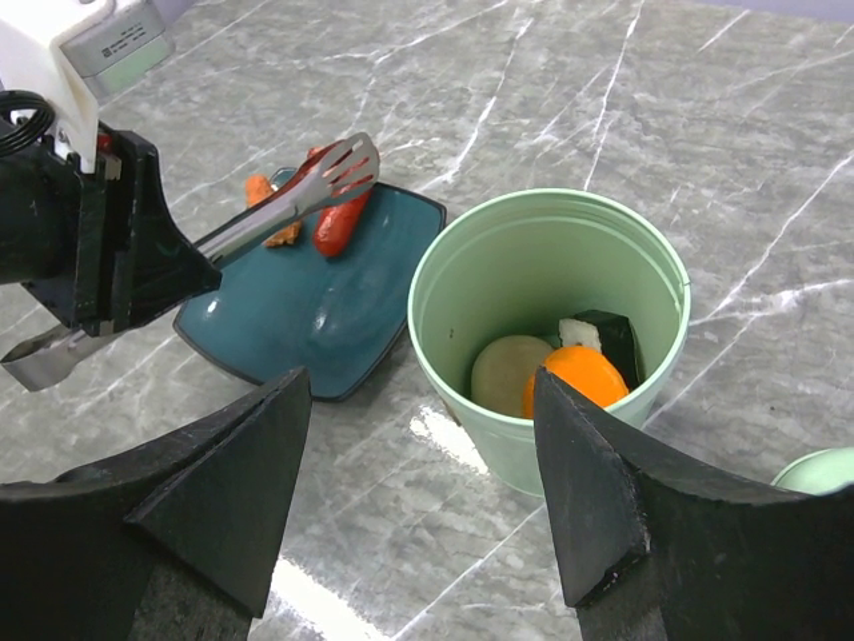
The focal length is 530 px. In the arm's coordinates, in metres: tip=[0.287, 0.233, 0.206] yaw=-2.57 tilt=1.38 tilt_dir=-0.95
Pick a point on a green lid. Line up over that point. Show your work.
Green lid: pixel (821, 470)
Spot straight below the gripper: (506, 499)
Gap right in the image ≈ 0.167 m
Gap up in the image ≈ 0.005 m
Image right, in the arm's axes = (cos(yaw), sin(yaw)) = (cos(-2.57), sin(-2.57)) = (-0.841, -0.541)
Image up, in the arm's axes = (-sin(yaw), cos(yaw)) = (0.541, -0.841)
Move = gap right · image right + gap up · image up = 0.167 · (-0.841, -0.541) + 0.005 · (0.541, -0.841) = (-0.138, -0.095) m
Target = tip + move = (0.287, 0.233) + (-0.138, -0.095) = (0.149, 0.138) m
Length of the move = √((-0.138)² + (-0.095)²) = 0.168 m
Lined up before moving (within 0.02 m)? 0.168 ≥ 0.02, so no
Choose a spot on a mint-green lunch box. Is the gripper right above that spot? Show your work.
Mint-green lunch box: pixel (459, 275)
Spot straight below the gripper: (506, 499)
Gap right in the image ≈ -0.001 m
Gap up in the image ≈ 0.083 m
Image right, in the arm's axes = (cos(yaw), sin(yaw)) = (cos(-2.57), sin(-2.57)) = (-0.841, -0.541)
Image up, in the arm's axes = (-sin(yaw), cos(yaw)) = (0.541, -0.841)
Move = gap right · image right + gap up · image up = -0.001 · (-0.841, -0.541) + 0.083 · (0.541, -0.841) = (0.046, -0.069) m
Target = tip + move = (0.287, 0.233) + (0.046, -0.069) = (0.333, 0.164) m
Length of the move = √(0.046² + (-0.069)²) = 0.083 m
Lined up (within 0.02 m)? 0.083 ≥ 0.02, so no
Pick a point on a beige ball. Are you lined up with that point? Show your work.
Beige ball: pixel (505, 375)
Spot straight below the gripper: (506, 499)
Gap right in the image ≈ 0.009 m
Gap up in the image ≈ 0.061 m
Image right, in the arm's axes = (cos(yaw), sin(yaw)) = (cos(-2.57), sin(-2.57)) = (-0.841, -0.541)
Image up, in the arm's axes = (-sin(yaw), cos(yaw)) = (0.541, -0.841)
Move = gap right · image right + gap up · image up = 0.009 · (-0.841, -0.541) + 0.061 · (0.541, -0.841) = (0.025, -0.056) m
Target = tip + move = (0.287, 0.233) + (0.025, -0.056) = (0.312, 0.177) m
Length of the move = √(0.025² + (-0.056)²) = 0.061 m
Lined up (within 0.02 m)? 0.061 ≥ 0.02, so no
